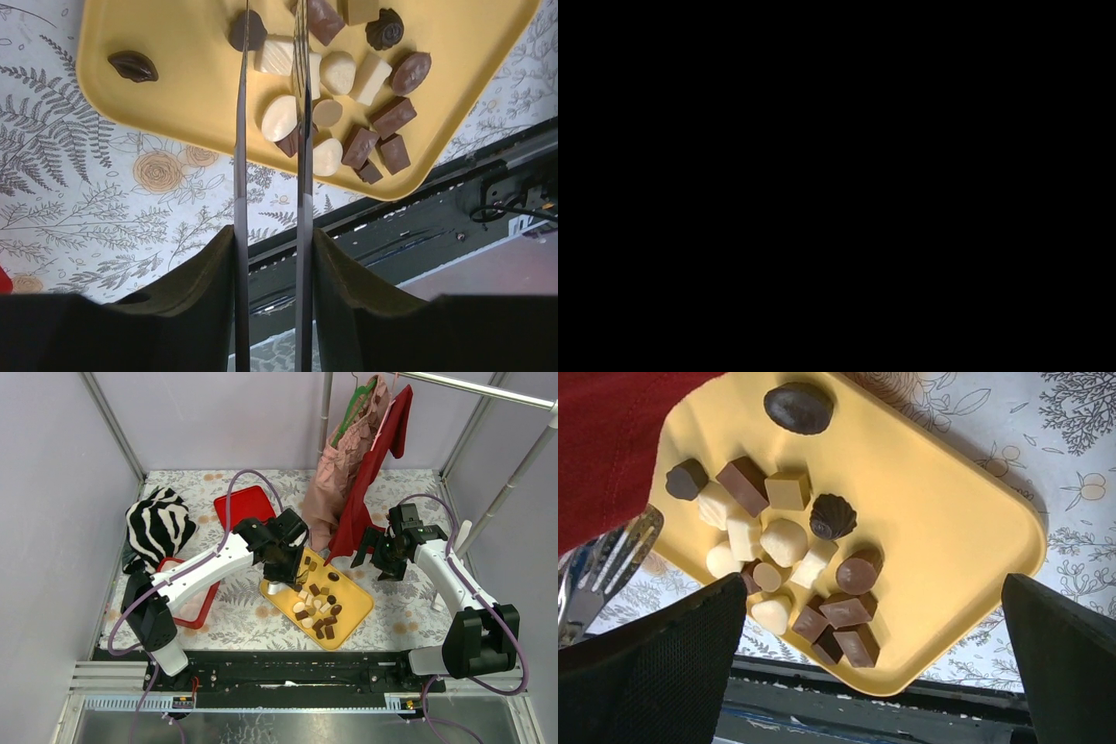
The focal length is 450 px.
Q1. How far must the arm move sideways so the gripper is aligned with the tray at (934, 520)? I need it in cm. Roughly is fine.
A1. right by 3

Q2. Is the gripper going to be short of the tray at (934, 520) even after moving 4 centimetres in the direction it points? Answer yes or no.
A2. yes

